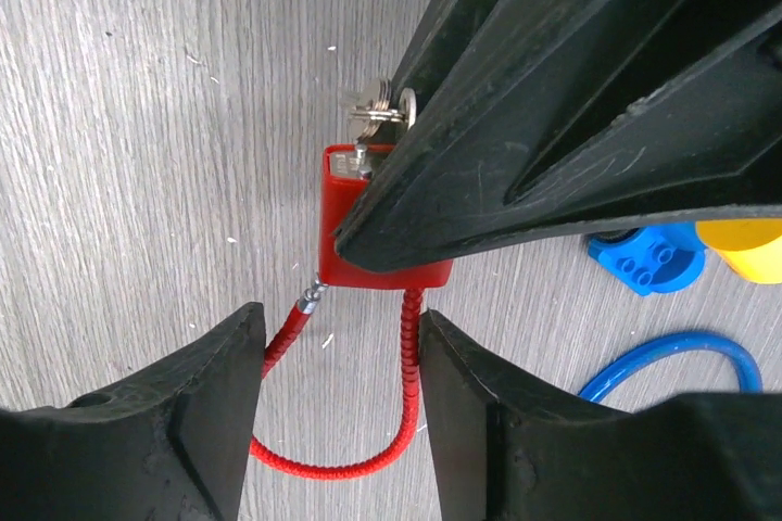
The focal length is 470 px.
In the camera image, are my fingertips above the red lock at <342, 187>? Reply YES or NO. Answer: NO
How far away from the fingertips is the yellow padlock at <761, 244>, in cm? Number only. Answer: 18.6
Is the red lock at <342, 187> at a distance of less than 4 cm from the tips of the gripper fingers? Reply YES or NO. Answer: NO
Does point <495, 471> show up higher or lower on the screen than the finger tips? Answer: lower
